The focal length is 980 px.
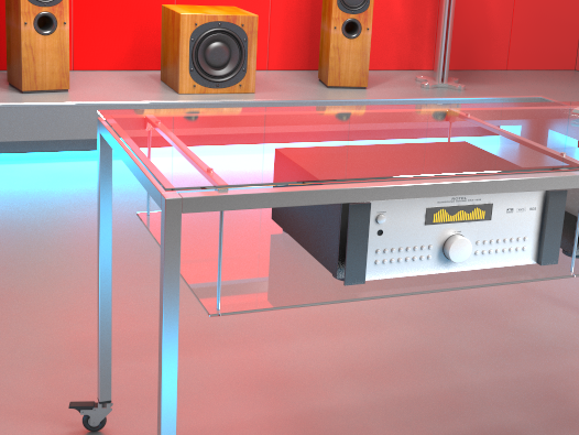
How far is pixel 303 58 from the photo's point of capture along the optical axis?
5.22m

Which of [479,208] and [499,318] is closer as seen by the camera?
[479,208]

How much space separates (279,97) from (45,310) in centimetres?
203

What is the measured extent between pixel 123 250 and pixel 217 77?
149cm

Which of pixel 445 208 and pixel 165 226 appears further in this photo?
pixel 445 208

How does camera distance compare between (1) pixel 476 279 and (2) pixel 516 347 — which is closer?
(1) pixel 476 279

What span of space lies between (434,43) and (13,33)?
92.7 inches

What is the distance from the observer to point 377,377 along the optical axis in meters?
2.40

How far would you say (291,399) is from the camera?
89.8 inches

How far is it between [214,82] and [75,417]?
281cm

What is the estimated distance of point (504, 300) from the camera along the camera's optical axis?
2914mm

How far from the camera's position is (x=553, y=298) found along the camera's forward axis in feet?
9.65

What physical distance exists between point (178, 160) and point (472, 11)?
4.23 metres

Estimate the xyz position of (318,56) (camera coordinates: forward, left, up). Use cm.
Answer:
(525, -16, 87)

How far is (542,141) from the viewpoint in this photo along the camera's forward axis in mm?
1867

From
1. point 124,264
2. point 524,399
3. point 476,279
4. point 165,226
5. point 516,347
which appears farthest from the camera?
point 124,264

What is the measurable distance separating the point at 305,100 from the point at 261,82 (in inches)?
18.4

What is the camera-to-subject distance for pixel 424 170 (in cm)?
161

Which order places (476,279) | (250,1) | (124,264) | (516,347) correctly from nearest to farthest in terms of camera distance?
(476,279) → (516,347) → (124,264) → (250,1)

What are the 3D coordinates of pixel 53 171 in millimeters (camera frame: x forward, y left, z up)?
(4018, 949, 189)

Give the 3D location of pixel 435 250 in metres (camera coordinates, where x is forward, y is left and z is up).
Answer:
(1.68, -0.25, -0.06)

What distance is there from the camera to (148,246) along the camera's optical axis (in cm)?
322

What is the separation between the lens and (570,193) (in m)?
1.96
